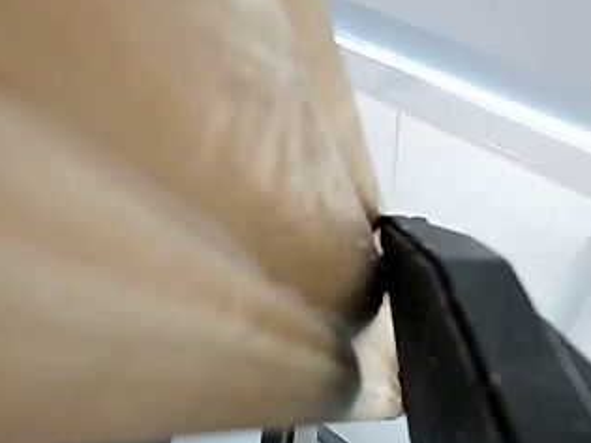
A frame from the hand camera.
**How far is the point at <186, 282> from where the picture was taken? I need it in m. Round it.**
Roughly 0.06 m

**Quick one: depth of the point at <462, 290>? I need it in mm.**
Roughly 70 mm

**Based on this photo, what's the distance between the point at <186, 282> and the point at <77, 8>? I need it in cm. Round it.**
Roughly 3 cm

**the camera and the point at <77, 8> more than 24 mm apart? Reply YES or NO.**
YES

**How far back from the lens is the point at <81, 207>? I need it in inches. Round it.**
Roughly 2 in

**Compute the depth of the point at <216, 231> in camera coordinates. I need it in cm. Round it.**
Roughly 7 cm

